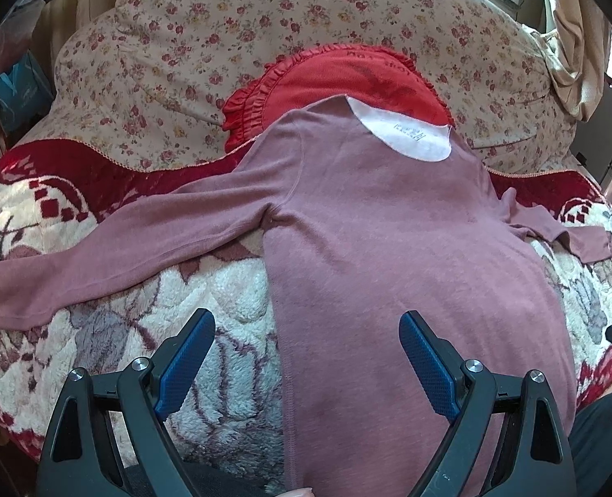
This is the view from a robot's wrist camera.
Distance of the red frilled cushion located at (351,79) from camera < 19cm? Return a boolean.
False
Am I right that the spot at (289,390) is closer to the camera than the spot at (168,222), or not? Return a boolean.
True
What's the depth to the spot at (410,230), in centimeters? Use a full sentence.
The estimated depth of the spot at (410,230) from the camera is 25.9cm.
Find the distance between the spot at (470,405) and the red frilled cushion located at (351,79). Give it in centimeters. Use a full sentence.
The distance from the spot at (470,405) to the red frilled cushion located at (351,79) is 39.4cm.
